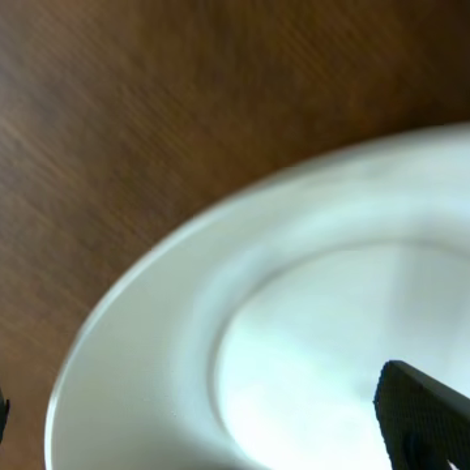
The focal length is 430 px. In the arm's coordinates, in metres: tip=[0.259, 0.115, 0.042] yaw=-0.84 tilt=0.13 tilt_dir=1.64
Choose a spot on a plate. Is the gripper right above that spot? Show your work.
Plate: pixel (415, 250)
Where the gripper would land: (207, 283)
Gap right in the picture ≈ 0.065 m
Gap up in the picture ≈ 0.014 m
Picture right, in the arm's axes = (cos(yaw), sin(yaw)) = (cos(-0.84), sin(-0.84)) = (0.667, -0.745)
Picture up, in the arm's axes = (-sin(yaw), cos(yaw)) = (0.745, 0.667)
Move = gap right * picture right + gap up * picture up = 0.065 * (0.667, -0.745) + 0.014 * (0.745, 0.667) = (0.054, -0.039) m
Target = tip + move = (0.259, 0.115) + (0.054, -0.039) = (0.313, 0.076) m
Distance to move = sqrt(0.054^2 + (-0.039)^2) = 0.067 m
Lined up (within 0.02 m)? 0.067 >= 0.02, so no
